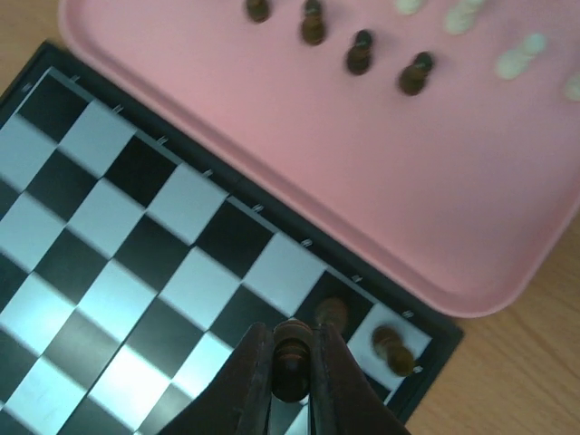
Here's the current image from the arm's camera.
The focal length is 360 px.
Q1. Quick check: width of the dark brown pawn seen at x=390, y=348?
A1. 1.1 centimeters.

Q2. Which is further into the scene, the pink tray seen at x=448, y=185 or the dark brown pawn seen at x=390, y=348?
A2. The pink tray.

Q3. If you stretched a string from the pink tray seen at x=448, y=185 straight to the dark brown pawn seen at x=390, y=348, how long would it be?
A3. 9.8 centimeters.

